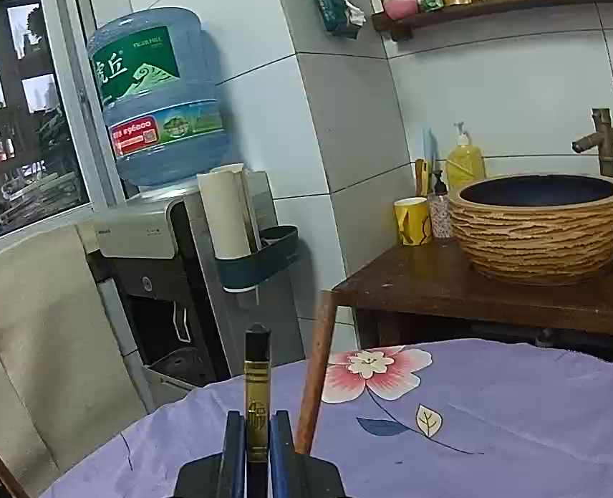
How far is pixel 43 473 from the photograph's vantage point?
32.97 inches

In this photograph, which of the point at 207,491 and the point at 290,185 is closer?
the point at 207,491

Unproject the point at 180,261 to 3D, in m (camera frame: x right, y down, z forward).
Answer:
(-0.239, 0.021, 0.814)

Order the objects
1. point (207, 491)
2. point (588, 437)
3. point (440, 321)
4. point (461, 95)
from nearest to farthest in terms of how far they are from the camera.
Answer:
1. point (207, 491)
2. point (588, 437)
3. point (440, 321)
4. point (461, 95)

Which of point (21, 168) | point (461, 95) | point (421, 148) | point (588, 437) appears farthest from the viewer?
point (421, 148)

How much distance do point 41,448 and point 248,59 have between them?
104.0 centimetres

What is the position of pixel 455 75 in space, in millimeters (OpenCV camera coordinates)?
(391, -455, 1040)

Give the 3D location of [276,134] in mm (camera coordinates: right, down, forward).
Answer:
(-62, -251, 941)

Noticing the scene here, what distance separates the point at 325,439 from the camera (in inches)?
17.42

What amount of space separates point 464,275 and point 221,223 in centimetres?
47.4

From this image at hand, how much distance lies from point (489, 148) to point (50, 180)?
1121 mm

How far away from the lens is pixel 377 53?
109.1 cm

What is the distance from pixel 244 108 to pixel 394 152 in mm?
409

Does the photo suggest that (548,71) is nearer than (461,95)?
Yes

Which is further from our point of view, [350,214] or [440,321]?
[350,214]

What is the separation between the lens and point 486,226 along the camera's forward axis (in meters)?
0.708

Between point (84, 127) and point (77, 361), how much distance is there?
0.599m

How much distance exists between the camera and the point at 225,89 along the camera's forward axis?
97.7 cm

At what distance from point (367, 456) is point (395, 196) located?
0.812m

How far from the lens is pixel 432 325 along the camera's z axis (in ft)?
2.827

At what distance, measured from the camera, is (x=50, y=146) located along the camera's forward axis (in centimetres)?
99.5

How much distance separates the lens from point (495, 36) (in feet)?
3.082

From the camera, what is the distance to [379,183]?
106.4 cm
